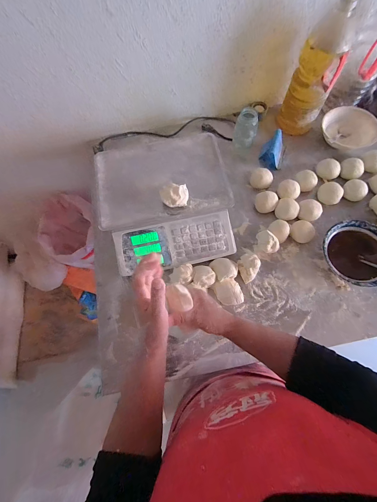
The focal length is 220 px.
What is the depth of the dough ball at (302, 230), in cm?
62.3
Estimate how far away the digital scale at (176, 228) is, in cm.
60.2
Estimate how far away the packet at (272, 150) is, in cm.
71.6
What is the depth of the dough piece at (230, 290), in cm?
57.5
